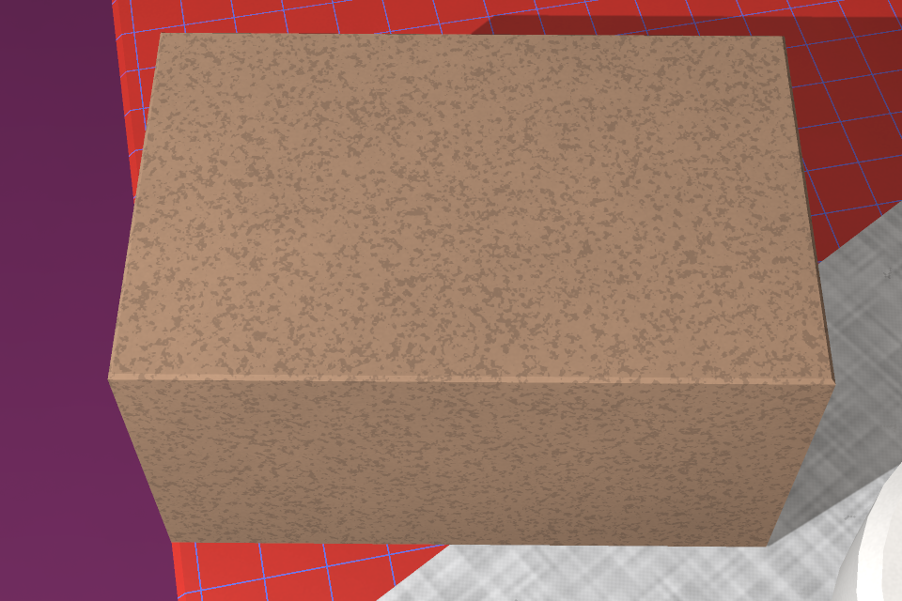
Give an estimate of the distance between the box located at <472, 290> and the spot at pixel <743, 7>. 181 mm.
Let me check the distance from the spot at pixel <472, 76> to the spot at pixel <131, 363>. 94 mm.
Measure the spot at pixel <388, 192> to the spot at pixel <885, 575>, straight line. 124 mm.
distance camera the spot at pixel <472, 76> 315 mm.
